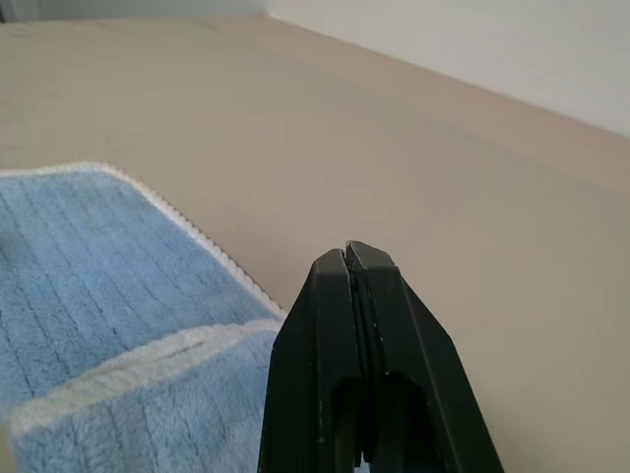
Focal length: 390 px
How far off is pixel x=177, y=423 from pixel x=29, y=186?
Options: 8 cm | 22 cm | 13 cm
22 cm
Seen from the camera, which is farther off, pixel x=116, y=145 or pixel x=29, y=186?
Options: pixel x=116, y=145 | pixel x=29, y=186
pixel x=116, y=145
Q: distance between pixel x=238, y=278 and pixel x=361, y=319?
Options: 4 cm | 7 cm | 30 cm | 15 cm
15 cm
Looking at this photo, would you say pixel x=188, y=229 is nearer to the camera than pixel x=177, y=423?
Options: No | Yes
No
Depth estimate for pixel x=96, y=254, please.
Options: 21 cm | 10 cm
21 cm
how far away is pixel x=116, y=145 from pixel x=96, y=254
Options: 14 cm | 8 cm
14 cm
